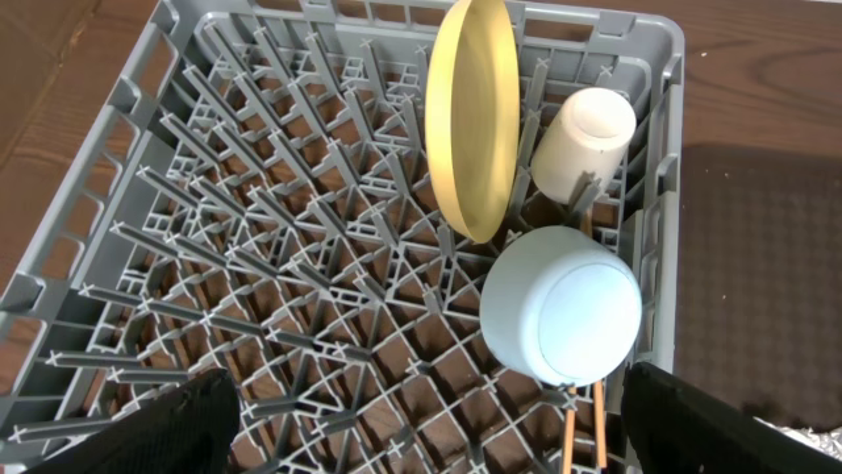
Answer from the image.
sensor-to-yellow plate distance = 35.6 centimeters.
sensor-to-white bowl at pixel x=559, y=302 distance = 27.8 centimeters.
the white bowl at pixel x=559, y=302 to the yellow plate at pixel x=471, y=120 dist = 16.7 centimeters.
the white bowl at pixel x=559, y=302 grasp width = 10.7 centimeters.
